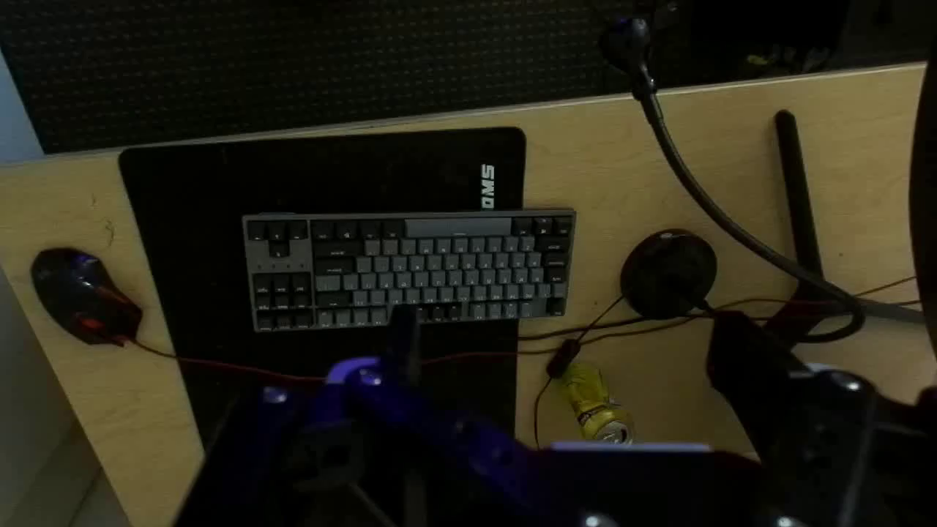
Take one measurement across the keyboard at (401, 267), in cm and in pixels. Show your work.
True size ~ 35.4 cm
Endpoints: (247, 273), (570, 261)
Size in pixels = sqrt((570 - 247)**2 + (273 - 261)**2) = 323 px
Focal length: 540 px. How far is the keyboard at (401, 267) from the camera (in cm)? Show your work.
Distance = focal length * true size / size in pixels = 540 * 35.4 / 323 = 59.2 cm
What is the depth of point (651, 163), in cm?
61.6
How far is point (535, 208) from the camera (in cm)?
60.6
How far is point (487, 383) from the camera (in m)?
0.712
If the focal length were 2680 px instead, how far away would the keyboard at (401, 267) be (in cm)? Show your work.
Distance = focal length * true size / size in pixels = 2680 * 35.4 / 323 = 293.7 cm
